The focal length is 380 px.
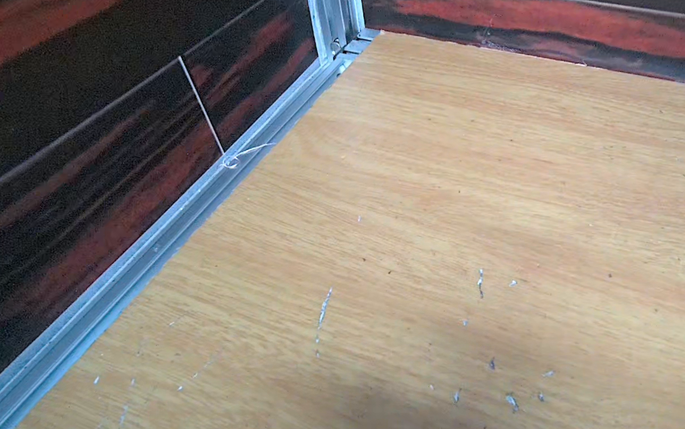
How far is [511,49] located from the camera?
0.390 meters

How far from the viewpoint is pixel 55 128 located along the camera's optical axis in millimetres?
275

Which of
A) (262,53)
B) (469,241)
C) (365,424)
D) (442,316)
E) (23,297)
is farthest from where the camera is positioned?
(262,53)

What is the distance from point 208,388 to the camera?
192 millimetres

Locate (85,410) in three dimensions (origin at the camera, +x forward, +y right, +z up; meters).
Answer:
(0.199, -0.112, -0.084)

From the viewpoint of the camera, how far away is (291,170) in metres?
0.290

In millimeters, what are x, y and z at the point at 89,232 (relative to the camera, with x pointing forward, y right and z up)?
(301, -159, -14)

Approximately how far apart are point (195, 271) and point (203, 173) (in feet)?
0.479

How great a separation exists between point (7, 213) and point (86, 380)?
0.108 meters

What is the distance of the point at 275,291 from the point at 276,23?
283 millimetres

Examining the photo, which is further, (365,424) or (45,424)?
(45,424)

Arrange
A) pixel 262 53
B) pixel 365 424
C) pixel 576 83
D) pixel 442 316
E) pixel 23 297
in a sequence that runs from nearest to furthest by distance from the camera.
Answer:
pixel 365 424 < pixel 442 316 < pixel 23 297 < pixel 576 83 < pixel 262 53

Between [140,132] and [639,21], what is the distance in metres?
0.415

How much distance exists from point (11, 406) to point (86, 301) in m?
0.066

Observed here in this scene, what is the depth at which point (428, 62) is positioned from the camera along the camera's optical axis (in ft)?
1.195

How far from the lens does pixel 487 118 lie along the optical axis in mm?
297

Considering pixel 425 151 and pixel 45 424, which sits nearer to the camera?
pixel 45 424

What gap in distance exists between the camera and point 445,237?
0.736 feet

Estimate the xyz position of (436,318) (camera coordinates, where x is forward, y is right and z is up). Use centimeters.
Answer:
(19.0, 4.9, -5.1)

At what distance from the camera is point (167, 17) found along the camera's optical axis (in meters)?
0.319

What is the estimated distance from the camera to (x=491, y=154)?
0.268 m

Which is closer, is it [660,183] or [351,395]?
[351,395]

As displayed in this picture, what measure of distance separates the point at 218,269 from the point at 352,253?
0.076 m
